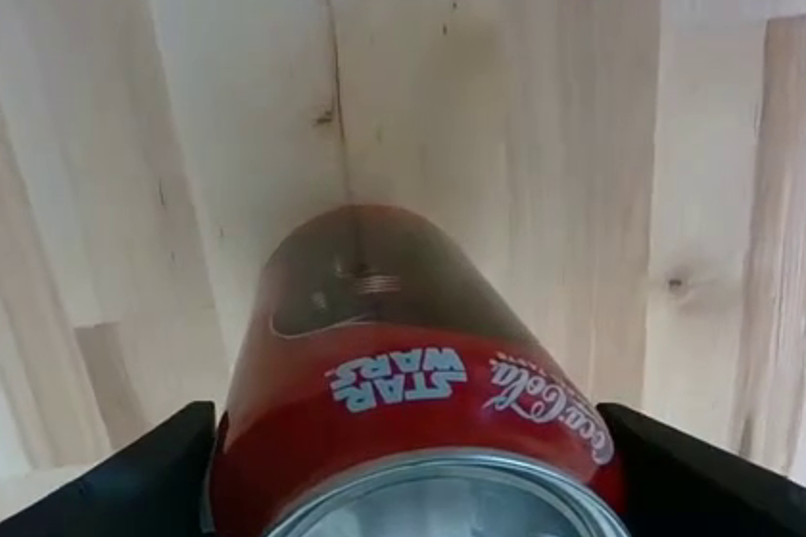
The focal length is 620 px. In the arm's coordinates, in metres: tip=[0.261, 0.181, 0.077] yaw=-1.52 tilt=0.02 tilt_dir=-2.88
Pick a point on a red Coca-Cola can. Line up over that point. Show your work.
Red Coca-Cola can: pixel (409, 355)
Going straight down, the gripper lands at: (427, 434)
Error right in the picture ≈ -0.005 m
Error up in the picture ≈ 0.024 m
Picture right, in the arm's axes = (cos(yaw), sin(yaw)) = (cos(-1.52), sin(-1.52)) = (0.051, -0.999)
Picture up, in the arm's axes = (-sin(yaw), cos(yaw)) = (0.999, 0.051)
Move = error right * picture right + error up * picture up = -0.005 * (0.051, -0.999) + 0.024 * (0.999, 0.051) = (0.024, 0.006) m
New position = tip + move = (0.261, 0.181) + (0.024, 0.006) = (0.285, 0.187) m
Length of the move = sqrt(0.024^2 + 0.006^2) = 0.025 m
Lined up already (within 0.02 m)? 0.025 >= 0.02, so no
